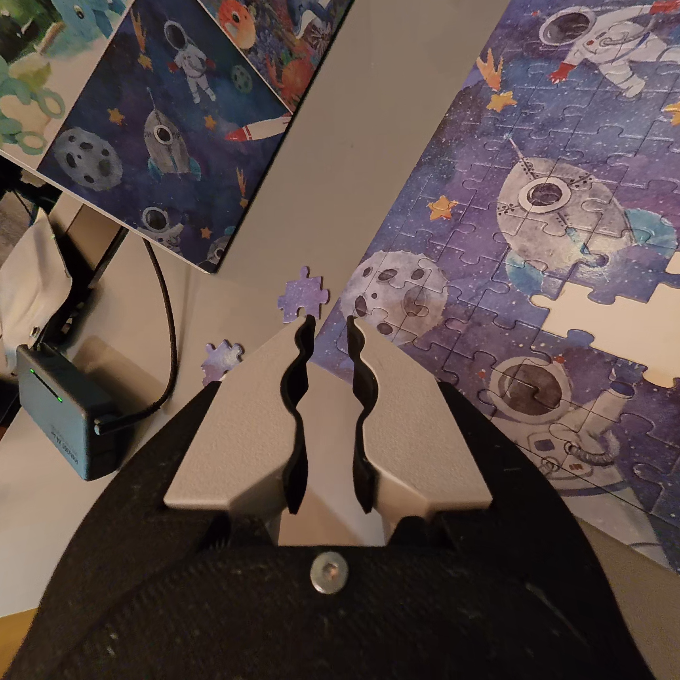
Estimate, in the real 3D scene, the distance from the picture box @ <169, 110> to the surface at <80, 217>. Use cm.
24.1 centimetres
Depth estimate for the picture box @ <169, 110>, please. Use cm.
21.4 centimetres
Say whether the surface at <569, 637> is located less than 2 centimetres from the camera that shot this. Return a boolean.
False
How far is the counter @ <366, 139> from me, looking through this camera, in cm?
23.5 centimetres
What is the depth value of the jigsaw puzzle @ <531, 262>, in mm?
166 millimetres
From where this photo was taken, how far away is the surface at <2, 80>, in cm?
16.4 centimetres
